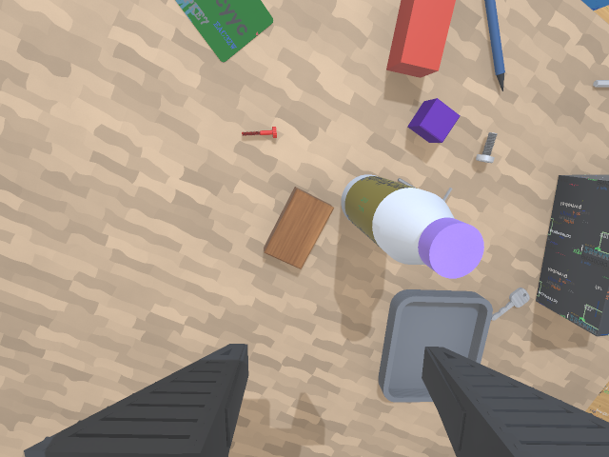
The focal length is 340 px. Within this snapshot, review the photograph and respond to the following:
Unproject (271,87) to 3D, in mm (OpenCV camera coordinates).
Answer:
(-28, -119, 289)

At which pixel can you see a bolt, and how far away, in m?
(263, 132), 0.291 m

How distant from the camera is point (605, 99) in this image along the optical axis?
33.1 cm

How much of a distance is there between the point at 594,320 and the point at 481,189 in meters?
0.152

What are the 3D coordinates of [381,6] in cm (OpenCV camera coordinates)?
(6.3, -18.4, 28.5)

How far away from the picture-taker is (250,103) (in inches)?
11.43

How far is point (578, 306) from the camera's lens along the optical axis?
1.072ft

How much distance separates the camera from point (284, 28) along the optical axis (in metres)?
0.280

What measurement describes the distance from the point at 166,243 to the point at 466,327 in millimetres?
320

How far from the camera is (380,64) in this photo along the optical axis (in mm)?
296

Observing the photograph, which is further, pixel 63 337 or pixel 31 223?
pixel 63 337

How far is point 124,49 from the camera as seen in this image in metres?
0.269

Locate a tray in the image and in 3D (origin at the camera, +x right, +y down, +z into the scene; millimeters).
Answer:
(429, 329), at (133, 108, 366)

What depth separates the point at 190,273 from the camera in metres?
0.320

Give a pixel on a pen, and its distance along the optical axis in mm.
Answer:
(495, 40), 297 mm

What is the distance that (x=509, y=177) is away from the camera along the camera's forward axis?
0.338m

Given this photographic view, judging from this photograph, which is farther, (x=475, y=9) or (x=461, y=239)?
(x=475, y=9)

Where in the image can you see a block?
(298, 228)

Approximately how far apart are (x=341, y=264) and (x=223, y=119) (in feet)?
0.562

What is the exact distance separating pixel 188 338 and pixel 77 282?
11.2cm

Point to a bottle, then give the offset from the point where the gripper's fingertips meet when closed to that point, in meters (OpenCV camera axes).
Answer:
(412,226), offset (0.052, -0.044, 0.086)

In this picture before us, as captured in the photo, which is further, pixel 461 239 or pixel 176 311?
pixel 176 311
